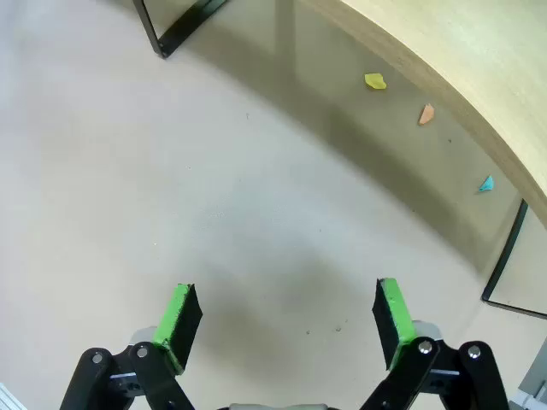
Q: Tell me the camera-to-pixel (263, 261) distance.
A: 24.2 cm
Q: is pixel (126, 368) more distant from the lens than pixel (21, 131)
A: No
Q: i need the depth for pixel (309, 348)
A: 24.1 cm
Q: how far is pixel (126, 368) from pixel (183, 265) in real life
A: 15.2 cm
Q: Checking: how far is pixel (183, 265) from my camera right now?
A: 23.6 cm
